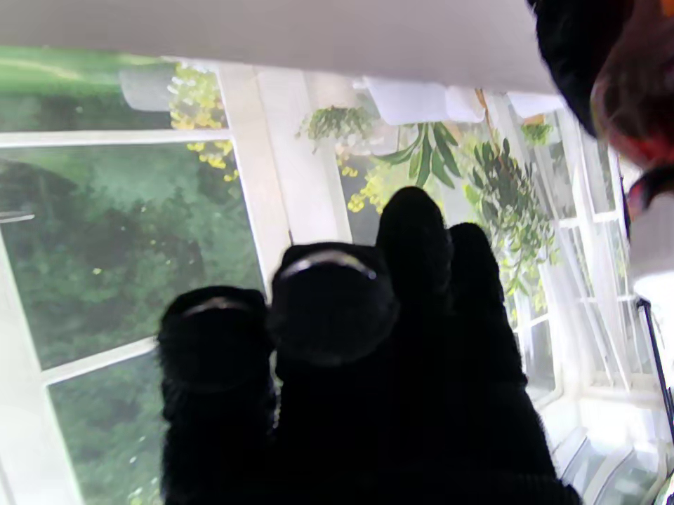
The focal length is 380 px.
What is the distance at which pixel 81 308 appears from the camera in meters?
0.385

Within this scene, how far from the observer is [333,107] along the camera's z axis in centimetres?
53.5

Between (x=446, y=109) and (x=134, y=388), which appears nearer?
(x=134, y=388)

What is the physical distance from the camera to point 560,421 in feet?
2.675

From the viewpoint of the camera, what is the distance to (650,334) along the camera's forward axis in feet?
3.849

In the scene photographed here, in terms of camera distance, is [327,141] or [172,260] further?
[327,141]

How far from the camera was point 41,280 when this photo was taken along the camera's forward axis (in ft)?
1.224

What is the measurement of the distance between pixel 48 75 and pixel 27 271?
0.591 feet

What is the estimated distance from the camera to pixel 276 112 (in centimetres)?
49.5

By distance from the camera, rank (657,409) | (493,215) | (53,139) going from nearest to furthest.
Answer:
(53,139) < (493,215) < (657,409)

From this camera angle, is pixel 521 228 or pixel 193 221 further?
pixel 521 228

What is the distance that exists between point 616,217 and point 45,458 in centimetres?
132.2

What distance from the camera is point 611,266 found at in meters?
1.049

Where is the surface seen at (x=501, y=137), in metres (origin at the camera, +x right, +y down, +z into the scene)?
(0.366, -0.257, 0.810)

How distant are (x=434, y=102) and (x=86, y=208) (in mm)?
533

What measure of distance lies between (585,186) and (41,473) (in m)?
1.282

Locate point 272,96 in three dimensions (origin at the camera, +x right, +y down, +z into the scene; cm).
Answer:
(-7.9, -19.6, 49.3)

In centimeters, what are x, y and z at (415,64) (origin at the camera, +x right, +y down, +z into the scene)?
(11.8, -28.1, 55.7)

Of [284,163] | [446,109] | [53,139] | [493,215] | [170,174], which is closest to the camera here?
[53,139]

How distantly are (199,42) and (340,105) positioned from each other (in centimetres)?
19.4

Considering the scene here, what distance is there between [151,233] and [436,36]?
41.4 centimetres

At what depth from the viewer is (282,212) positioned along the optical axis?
1.616ft

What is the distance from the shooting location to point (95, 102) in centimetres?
40.3
